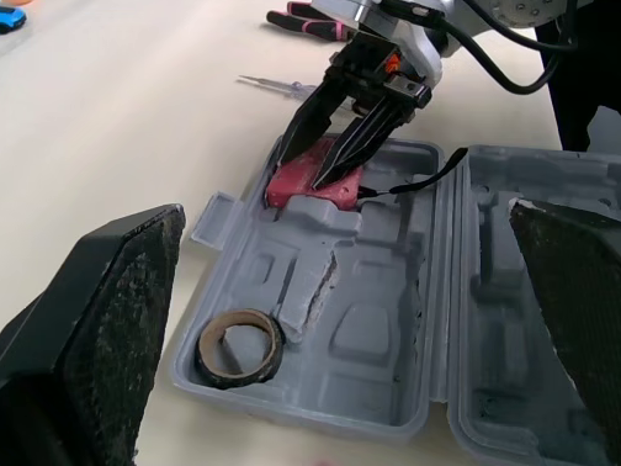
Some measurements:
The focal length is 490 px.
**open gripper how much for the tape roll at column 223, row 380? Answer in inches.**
Roughly 1.7 in.

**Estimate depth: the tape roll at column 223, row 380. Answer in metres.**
Roughly 0.223 m.

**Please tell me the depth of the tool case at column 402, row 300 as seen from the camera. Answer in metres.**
Roughly 0.248 m.

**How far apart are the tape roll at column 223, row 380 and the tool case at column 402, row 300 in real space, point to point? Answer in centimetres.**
Roughly 9.6 cm.

